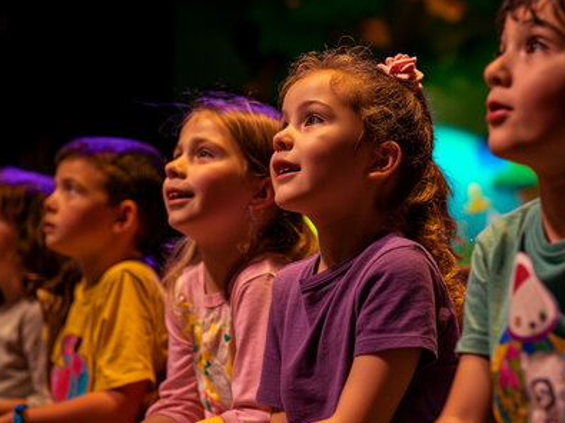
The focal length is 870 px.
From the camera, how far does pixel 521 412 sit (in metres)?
1.12

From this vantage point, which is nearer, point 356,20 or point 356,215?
point 356,215

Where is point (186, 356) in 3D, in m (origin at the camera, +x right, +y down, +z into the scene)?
(-0.23, 0.35, 2.13)

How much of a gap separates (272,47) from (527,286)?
14.5 feet

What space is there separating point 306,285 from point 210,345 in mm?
478

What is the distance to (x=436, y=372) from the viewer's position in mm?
1505

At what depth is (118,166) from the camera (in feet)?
8.43

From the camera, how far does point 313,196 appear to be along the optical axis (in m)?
1.61

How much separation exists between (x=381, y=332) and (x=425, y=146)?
1.59 ft

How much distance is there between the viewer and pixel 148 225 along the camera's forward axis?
2595 mm

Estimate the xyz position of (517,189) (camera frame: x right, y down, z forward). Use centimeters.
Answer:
(133, -13, 488)

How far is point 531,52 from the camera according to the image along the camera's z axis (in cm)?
115

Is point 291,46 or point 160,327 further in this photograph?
point 291,46

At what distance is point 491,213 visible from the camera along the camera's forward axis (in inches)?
193

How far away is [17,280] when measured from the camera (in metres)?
2.90

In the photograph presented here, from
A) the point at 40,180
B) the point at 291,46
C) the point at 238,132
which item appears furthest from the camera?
the point at 291,46

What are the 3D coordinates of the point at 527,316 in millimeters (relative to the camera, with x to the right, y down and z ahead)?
(319, 137, 1121)

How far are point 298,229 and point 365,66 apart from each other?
505mm

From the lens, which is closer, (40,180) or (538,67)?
(538,67)

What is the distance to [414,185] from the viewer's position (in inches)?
68.2

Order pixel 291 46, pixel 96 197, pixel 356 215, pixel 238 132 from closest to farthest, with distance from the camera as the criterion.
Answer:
pixel 356 215 → pixel 238 132 → pixel 96 197 → pixel 291 46

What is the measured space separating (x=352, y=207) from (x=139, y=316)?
86 cm

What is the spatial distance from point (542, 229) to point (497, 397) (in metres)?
0.24
